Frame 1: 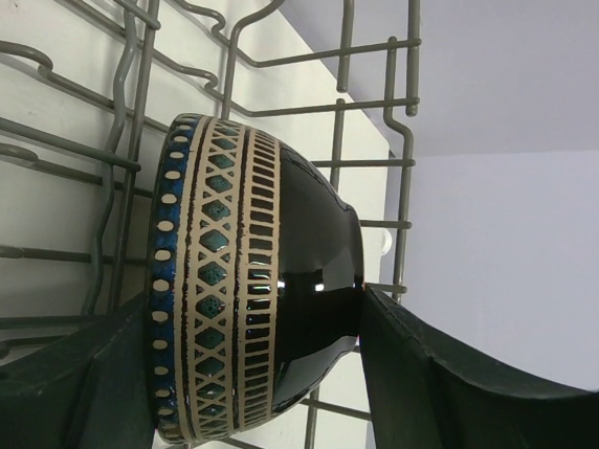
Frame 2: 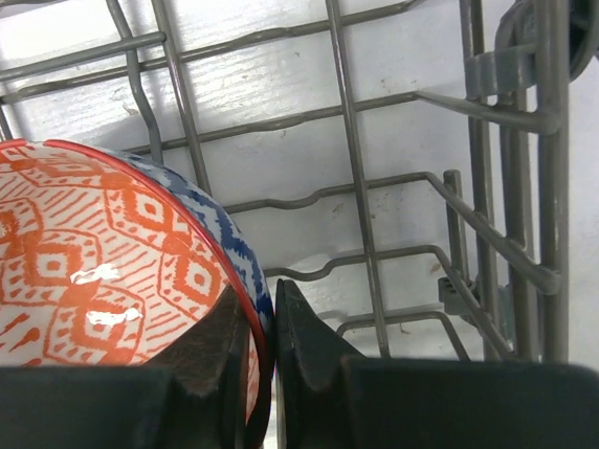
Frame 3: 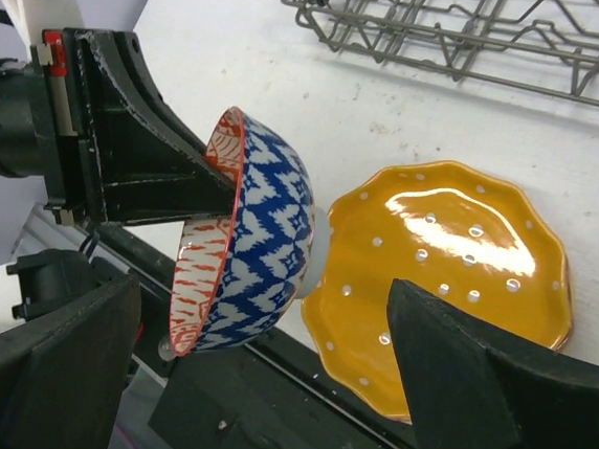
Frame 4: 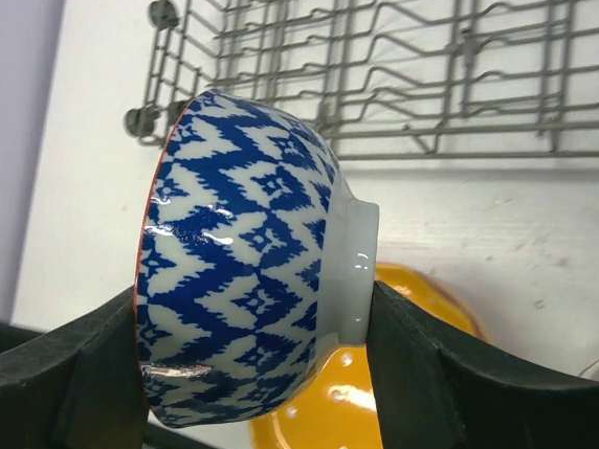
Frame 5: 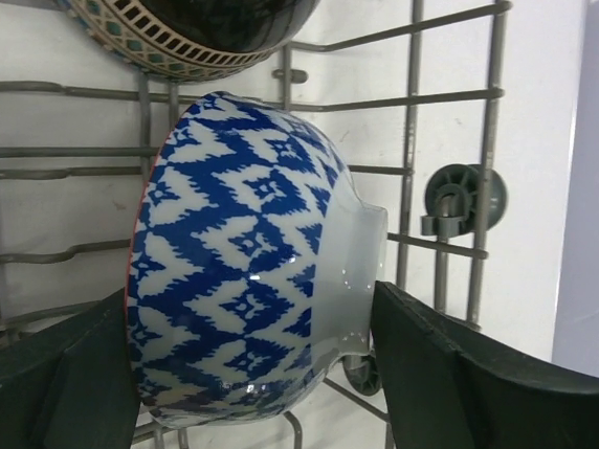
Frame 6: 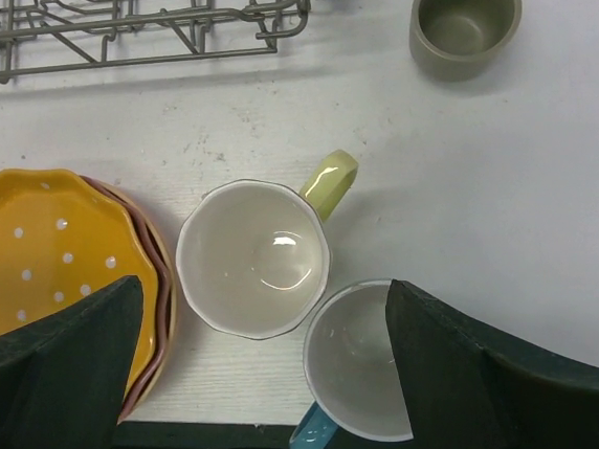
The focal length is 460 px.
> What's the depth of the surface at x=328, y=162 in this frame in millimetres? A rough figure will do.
approx. 250mm
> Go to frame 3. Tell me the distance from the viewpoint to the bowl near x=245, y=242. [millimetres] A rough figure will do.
approx. 162mm
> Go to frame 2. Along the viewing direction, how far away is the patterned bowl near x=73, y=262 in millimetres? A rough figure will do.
approx. 162mm
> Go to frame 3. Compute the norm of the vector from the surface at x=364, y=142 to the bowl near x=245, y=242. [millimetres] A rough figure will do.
approx. 332mm
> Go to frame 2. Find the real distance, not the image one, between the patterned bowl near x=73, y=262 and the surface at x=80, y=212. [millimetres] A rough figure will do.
approx. 22mm
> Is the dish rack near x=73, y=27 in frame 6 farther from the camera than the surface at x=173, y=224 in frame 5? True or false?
true
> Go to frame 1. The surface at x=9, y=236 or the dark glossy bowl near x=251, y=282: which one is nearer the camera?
the dark glossy bowl near x=251, y=282
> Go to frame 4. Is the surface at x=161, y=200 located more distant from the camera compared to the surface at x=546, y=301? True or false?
false
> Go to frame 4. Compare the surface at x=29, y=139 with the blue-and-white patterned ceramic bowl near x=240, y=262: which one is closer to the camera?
the blue-and-white patterned ceramic bowl near x=240, y=262
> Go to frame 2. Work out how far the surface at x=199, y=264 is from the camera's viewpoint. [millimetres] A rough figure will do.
approx. 158mm
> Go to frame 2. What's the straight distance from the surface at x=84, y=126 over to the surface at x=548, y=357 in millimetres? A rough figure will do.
approx. 163mm
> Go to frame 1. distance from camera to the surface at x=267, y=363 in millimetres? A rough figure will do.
approx. 112mm
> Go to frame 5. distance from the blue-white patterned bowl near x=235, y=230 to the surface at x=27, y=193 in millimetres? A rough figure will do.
approx. 97mm
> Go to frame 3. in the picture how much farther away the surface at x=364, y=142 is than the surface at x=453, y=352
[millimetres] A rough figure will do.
approx. 375mm
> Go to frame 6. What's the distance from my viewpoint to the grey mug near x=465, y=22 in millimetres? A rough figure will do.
approx. 335mm
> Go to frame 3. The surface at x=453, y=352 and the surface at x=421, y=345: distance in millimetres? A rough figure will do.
approx. 19mm
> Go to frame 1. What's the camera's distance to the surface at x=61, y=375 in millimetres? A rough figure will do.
approx. 66mm
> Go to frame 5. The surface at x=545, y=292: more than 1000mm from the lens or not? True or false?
false
